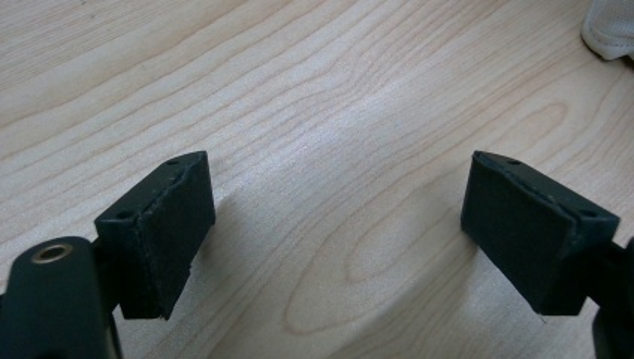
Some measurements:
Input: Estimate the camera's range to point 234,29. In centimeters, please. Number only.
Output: 14
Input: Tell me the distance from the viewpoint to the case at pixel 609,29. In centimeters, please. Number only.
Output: 12
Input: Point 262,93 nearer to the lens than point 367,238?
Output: No.
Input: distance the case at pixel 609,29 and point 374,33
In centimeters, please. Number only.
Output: 9
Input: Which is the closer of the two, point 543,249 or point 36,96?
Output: point 543,249
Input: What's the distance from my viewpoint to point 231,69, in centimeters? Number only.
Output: 13
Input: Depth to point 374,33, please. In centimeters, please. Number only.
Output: 13
